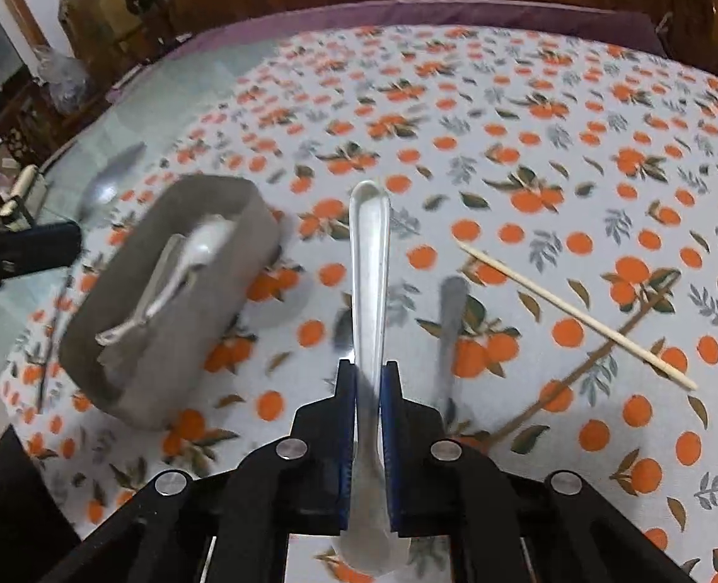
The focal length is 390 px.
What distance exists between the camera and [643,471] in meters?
0.16

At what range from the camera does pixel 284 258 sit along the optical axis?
0.31 m

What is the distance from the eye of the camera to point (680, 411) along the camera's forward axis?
0.17m

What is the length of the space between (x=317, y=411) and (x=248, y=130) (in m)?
0.45

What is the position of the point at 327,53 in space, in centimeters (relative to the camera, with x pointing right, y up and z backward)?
(-5.3, 38.6, -54.5)

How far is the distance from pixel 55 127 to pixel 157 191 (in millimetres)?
1446

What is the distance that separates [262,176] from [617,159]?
13.81 inches

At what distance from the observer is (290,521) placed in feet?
0.22

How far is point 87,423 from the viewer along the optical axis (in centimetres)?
26.8

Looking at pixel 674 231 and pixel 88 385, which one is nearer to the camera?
pixel 674 231

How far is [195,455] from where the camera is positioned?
0.23 m

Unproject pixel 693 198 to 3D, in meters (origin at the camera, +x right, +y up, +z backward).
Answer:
(0.292, 0.078, -0.238)

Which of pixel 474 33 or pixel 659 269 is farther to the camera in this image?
pixel 474 33

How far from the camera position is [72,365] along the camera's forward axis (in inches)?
10.14

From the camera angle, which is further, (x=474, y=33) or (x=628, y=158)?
(x=474, y=33)

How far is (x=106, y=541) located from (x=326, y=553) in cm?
17.1

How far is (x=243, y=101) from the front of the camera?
1.685 ft
